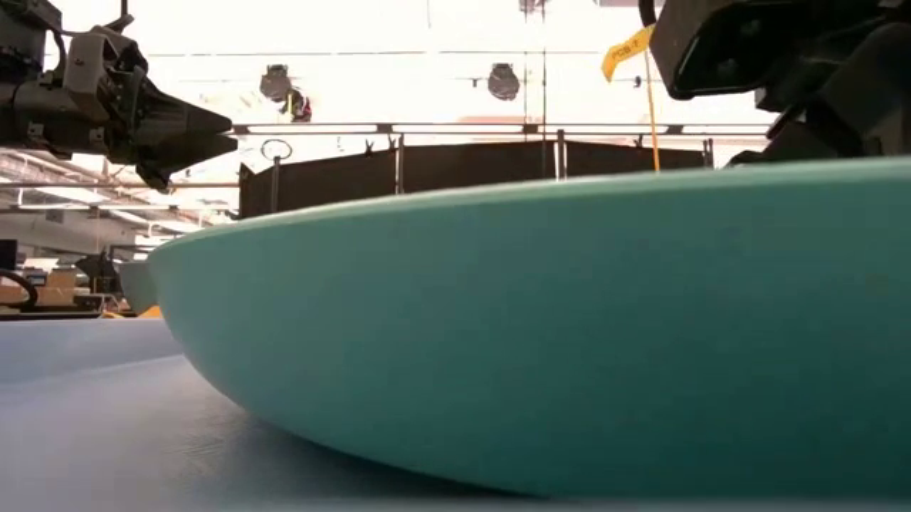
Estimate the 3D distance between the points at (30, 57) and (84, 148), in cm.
8.6
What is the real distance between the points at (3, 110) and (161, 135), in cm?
11.4
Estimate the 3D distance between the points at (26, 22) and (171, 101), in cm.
13.4
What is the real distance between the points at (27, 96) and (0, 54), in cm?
4.5
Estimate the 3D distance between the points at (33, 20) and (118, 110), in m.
0.129
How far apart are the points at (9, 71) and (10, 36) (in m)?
0.031
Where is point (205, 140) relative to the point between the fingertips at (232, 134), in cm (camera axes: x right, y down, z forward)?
-3.2, 0.2, 1.2
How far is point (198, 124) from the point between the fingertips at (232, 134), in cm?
3.7
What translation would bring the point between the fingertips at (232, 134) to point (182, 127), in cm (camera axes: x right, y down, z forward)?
-2.2, 0.5, -4.3
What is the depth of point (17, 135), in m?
0.378
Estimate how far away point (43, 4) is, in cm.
40.4
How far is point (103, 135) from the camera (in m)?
0.387
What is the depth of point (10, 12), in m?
0.380
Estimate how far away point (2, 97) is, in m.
0.367
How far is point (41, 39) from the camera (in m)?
0.403
